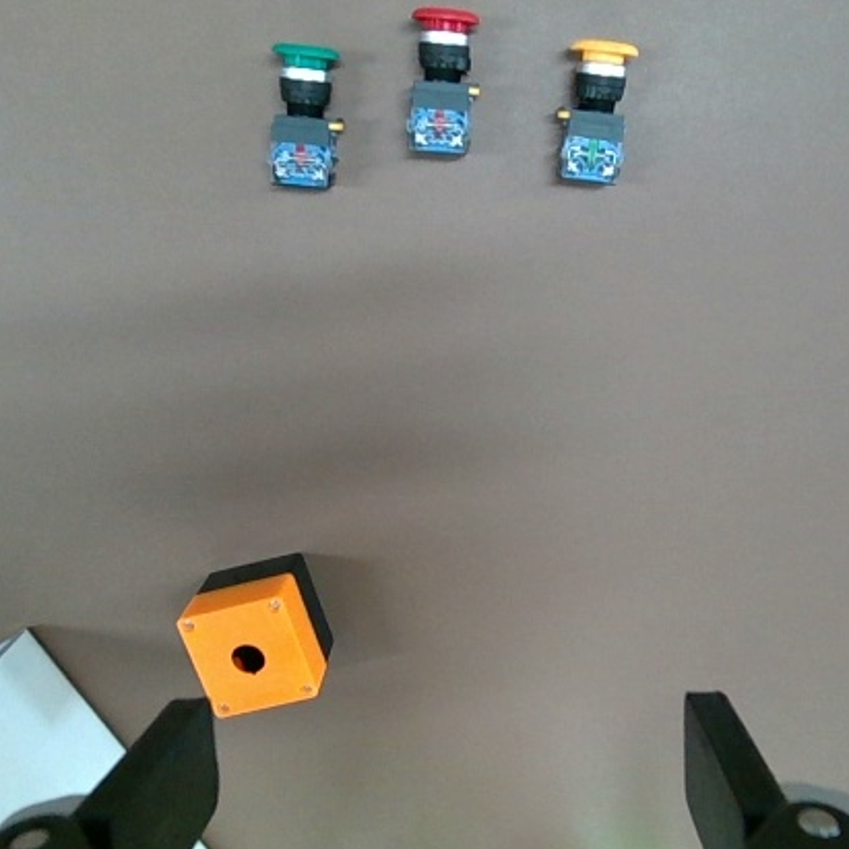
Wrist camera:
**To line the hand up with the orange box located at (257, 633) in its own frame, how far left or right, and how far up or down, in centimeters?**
Left 14.3 centimeters; down 11.7 centimeters

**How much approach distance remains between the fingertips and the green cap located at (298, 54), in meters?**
~0.306 meters

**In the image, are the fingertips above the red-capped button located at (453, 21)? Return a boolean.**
False

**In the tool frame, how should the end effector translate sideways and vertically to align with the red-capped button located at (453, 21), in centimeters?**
Left 1.3 centimeters; up 24.5 centimeters

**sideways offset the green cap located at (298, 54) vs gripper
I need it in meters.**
Left 0.100 meters

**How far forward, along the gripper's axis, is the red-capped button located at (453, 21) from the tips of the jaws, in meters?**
~0.304 meters

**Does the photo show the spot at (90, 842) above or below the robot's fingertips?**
Below

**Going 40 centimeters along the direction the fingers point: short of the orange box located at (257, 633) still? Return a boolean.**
False

